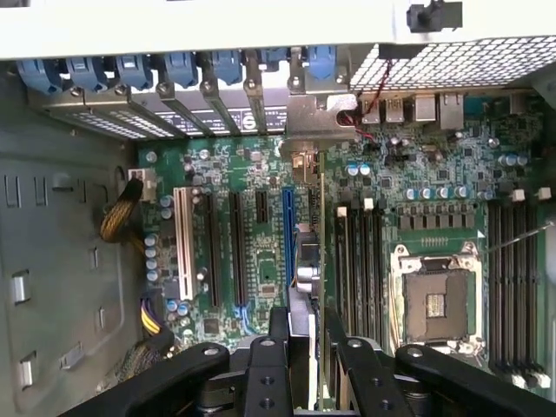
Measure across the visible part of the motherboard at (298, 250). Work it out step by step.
Real size ~ 29.1 cm
Endpoints: (146, 260), (512, 237)
Size in pixels = sqrt((512 - 146)**2 + (260 - 237)**2) = 367 px
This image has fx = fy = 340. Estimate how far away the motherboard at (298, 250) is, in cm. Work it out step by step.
Distance from the camera = focal length * real size / size in pixels = 340 * 29.1 / 367 = 27.0 cm
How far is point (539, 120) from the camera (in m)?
0.269
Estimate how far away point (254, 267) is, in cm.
27.3
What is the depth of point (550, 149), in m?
0.262
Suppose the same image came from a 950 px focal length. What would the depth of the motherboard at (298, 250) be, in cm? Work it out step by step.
Distance from the camera = focal length * real size / size in pixels = 950 * 29.1 / 367 = 75.3 cm
